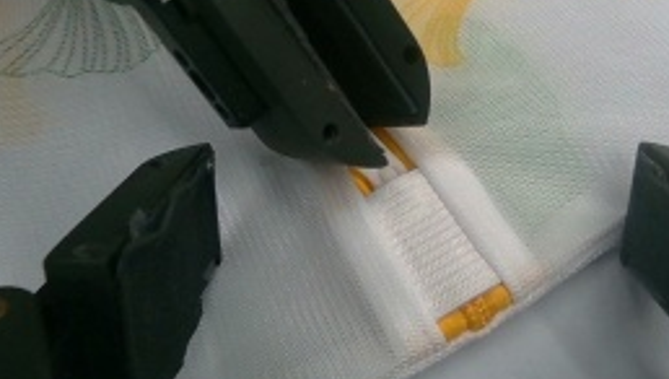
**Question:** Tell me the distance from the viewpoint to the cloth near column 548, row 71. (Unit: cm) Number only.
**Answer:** 11.3

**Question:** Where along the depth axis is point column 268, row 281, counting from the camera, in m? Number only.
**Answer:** 0.091

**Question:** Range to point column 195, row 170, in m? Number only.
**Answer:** 0.083

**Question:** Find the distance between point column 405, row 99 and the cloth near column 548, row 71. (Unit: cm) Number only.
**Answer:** 3.8

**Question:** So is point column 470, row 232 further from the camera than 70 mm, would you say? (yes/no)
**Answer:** Yes.

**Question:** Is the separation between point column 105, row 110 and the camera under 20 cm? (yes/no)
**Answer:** Yes.

